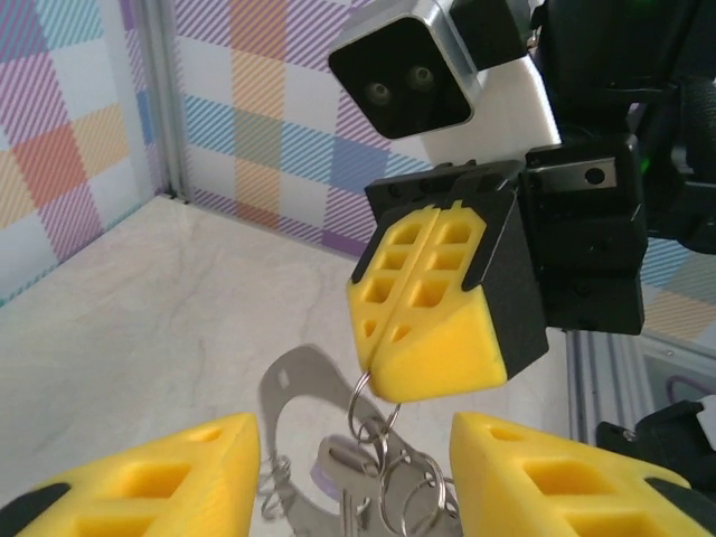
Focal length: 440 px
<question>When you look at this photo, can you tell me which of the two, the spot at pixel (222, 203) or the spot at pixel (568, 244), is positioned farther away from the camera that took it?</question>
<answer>the spot at pixel (222, 203)</answer>
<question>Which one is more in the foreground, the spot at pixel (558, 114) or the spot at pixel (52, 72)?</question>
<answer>The spot at pixel (558, 114).</answer>
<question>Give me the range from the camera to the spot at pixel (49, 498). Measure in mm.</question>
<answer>61 mm from the camera.</answer>
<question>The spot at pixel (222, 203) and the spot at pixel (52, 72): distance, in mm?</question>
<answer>Best guess: 339 mm.</answer>
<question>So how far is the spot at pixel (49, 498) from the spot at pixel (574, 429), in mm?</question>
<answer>It comes to 583 mm.</answer>
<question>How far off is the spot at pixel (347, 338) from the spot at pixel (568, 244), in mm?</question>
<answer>They're about 449 mm apart.</answer>
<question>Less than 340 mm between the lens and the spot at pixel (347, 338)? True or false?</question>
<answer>False.</answer>
